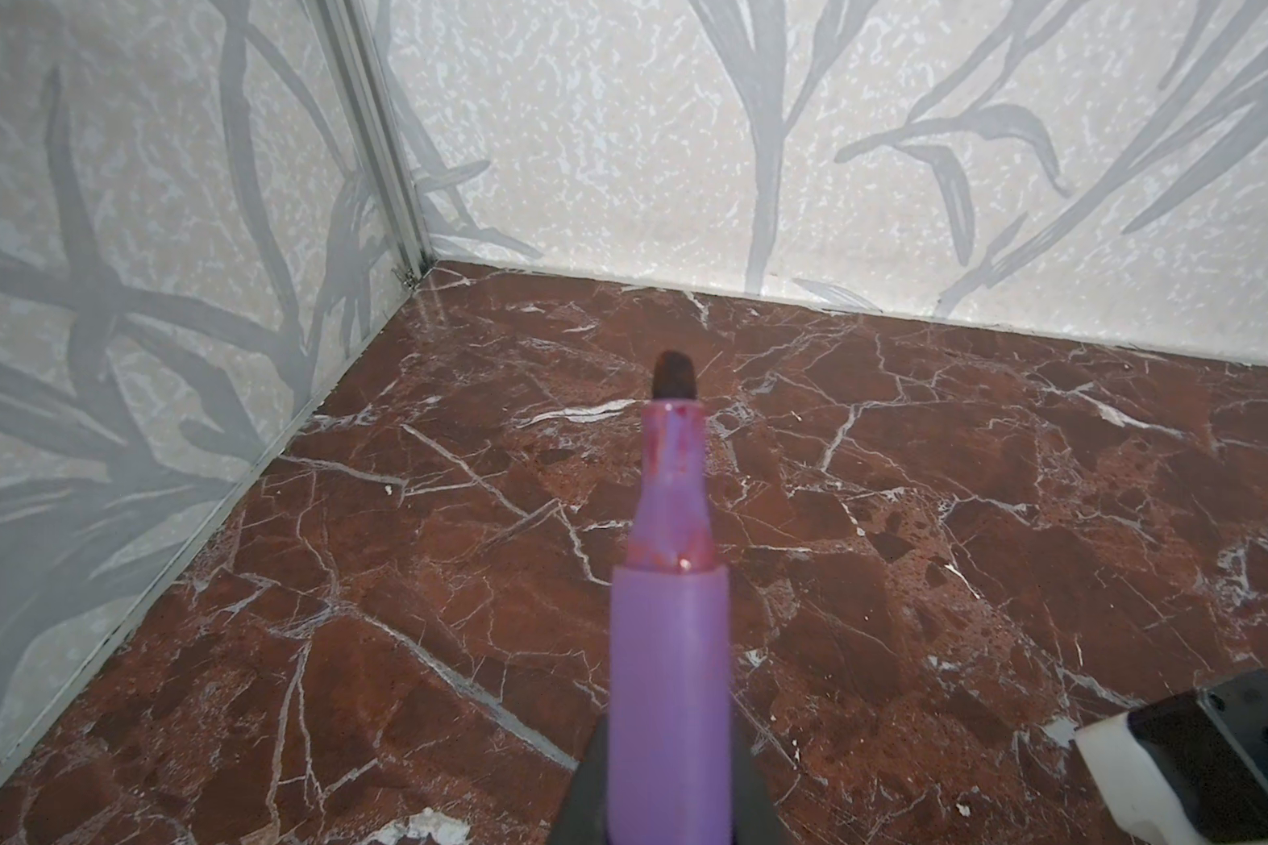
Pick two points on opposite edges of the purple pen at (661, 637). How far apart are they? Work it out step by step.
Actual size ≈ 1.4 cm
Edges: (610, 638), (728, 637)
Size in the image = √((728 − 610)² + (638 − 637)²) = 118 px
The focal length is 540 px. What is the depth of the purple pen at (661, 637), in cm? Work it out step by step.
Distance from the camera = focal length × actual size / size in the image = 540 × 1.4 / 118 = 6.4 cm
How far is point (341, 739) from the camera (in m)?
0.291
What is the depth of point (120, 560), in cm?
36.9
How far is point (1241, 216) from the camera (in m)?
0.489
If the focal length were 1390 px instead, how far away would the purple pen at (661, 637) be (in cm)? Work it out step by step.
Distance from the camera = focal length × actual size / size in the image = 1390 × 1.4 / 118 = 16.5 cm
